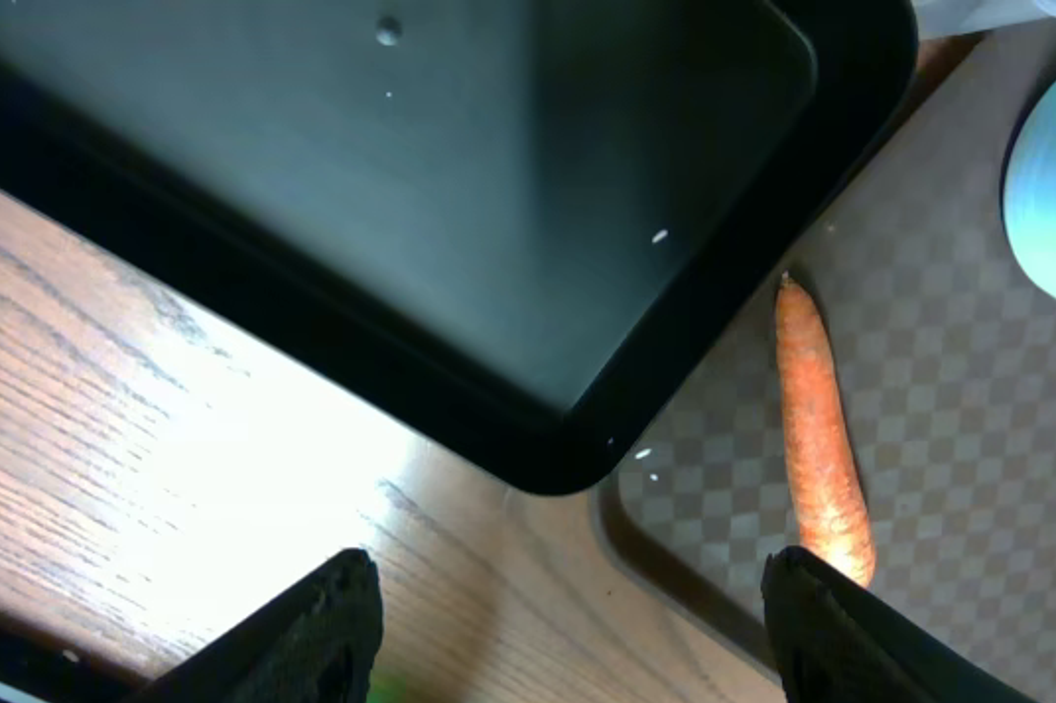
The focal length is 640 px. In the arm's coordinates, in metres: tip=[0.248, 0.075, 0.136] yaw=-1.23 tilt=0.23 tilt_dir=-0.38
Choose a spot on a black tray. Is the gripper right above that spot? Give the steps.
Black tray: at (316, 154)
Where the gripper would land: (504, 337)
Error right in the image ≈ -0.060 m
Error up in the image ≈ 0.062 m
Image right, in the arm's axes = (cos(yaw), sin(yaw)) = (cos(-1.23), sin(-1.23)) = (0.334, -0.942)
Image up, in the arm's axes = (-sin(yaw), cos(yaw)) = (0.942, 0.334)
Move = error right × image right + error up × image up = -0.060 × (0.334, -0.942) + 0.062 × (0.942, 0.334) = (0.038, 0.077) m
Goal = tip + move = (0.248, 0.075) + (0.038, 0.077) = (0.286, 0.152) m
Length of the move = √(0.038² + 0.077²) = 0.086 m
Lined up (within 0.02 m)? 0.086 ≥ 0.02, so no
